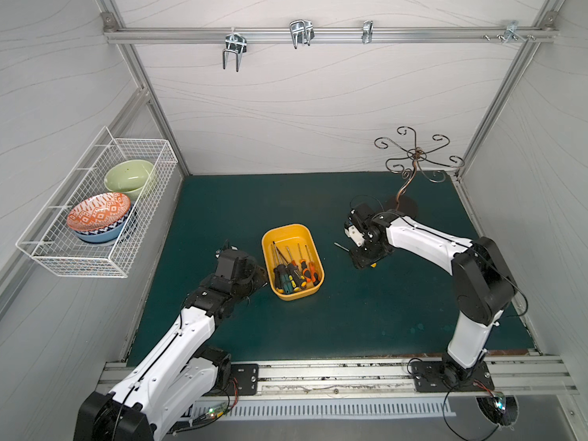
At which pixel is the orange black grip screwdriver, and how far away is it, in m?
(314, 277), 0.906 m
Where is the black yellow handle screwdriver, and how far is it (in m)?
(278, 269), 0.920 m
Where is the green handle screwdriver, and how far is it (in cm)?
(282, 272), 90.9 cm
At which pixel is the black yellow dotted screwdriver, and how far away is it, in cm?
(297, 275), 89.0 cm
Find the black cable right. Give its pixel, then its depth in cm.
(412, 360), 75.9 cm
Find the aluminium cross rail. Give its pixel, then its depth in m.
(112, 34), 0.778 m
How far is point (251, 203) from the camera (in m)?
1.163
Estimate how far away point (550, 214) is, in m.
0.808
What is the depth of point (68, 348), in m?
0.657
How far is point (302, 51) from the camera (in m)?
0.884
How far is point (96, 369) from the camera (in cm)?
74.0
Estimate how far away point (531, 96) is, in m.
0.877
